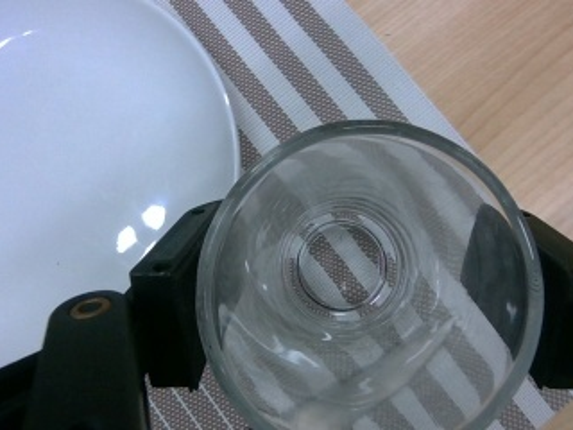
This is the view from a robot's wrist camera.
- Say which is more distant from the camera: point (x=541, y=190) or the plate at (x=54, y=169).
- the plate at (x=54, y=169)
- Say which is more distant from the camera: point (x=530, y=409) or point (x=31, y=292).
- point (x=31, y=292)
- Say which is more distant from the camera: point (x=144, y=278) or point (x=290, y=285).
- point (x=290, y=285)
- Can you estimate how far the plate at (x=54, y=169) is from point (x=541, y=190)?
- 0.246 meters
